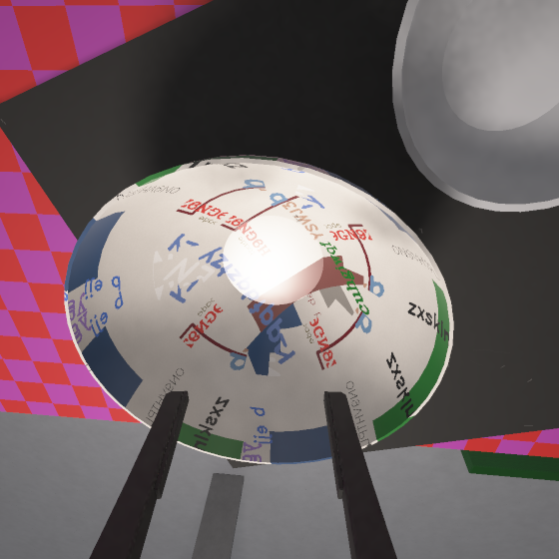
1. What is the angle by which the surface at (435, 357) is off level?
around 82 degrees
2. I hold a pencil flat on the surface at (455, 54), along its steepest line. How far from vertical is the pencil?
around 90 degrees
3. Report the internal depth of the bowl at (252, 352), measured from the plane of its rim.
around 7.0 cm
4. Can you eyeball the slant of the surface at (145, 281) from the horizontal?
around 58 degrees
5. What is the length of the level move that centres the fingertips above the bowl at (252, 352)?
around 0.4 cm
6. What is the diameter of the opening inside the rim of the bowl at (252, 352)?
around 13.8 cm
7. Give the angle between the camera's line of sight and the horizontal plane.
around 58 degrees
